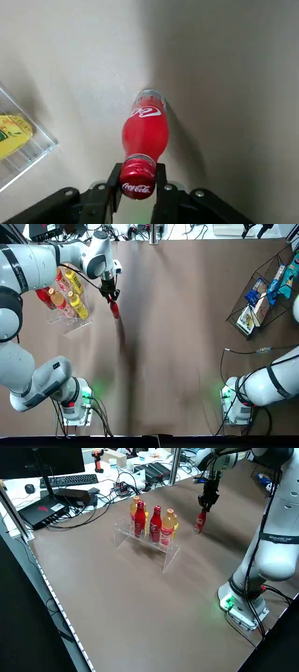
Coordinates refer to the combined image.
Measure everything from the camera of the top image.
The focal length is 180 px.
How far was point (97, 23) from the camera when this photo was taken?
0.856 ft

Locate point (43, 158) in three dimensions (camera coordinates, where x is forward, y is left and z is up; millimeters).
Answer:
(361, 214, -88)

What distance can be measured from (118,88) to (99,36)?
8.2 cm

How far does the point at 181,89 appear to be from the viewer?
0.289m

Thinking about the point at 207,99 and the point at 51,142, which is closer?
the point at 207,99

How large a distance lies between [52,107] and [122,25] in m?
0.185

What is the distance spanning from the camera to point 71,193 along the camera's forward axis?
102 mm

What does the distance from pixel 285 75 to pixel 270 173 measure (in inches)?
7.18

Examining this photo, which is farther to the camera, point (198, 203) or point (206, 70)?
point (206, 70)

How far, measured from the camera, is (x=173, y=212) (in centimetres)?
8.0

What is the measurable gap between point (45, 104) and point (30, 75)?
53mm

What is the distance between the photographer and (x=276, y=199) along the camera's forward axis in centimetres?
35.5

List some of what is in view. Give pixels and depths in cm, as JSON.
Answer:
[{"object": "cola bottle", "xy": [144, 135], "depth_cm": 16.2}]

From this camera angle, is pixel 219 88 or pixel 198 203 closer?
pixel 198 203

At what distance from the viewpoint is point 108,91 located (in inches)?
11.76

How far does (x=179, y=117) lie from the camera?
306 millimetres

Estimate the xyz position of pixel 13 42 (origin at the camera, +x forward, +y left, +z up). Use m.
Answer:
(0.280, 0.213, 0.113)

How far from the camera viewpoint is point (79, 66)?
0.287 metres
